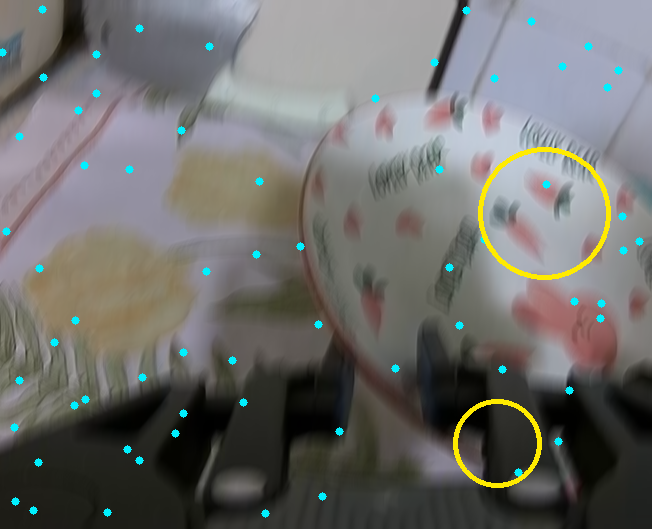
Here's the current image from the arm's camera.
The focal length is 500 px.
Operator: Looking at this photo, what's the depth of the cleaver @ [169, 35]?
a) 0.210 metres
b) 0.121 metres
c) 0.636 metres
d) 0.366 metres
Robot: d
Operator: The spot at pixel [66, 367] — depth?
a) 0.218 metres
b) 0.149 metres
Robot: a
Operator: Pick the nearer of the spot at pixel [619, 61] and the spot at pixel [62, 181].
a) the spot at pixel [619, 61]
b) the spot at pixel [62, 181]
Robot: b
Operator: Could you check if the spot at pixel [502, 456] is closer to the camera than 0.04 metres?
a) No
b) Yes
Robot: a
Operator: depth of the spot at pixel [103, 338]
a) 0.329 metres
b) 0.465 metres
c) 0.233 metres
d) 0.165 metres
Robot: c
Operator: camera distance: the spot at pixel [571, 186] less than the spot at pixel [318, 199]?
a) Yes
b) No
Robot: b
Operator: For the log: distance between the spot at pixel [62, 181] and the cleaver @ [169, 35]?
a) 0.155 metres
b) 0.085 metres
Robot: a
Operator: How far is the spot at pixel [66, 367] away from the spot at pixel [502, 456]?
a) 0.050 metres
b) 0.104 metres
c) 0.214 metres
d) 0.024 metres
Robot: c
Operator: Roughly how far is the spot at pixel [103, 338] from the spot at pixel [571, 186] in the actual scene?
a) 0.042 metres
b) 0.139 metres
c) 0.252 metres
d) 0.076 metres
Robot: c
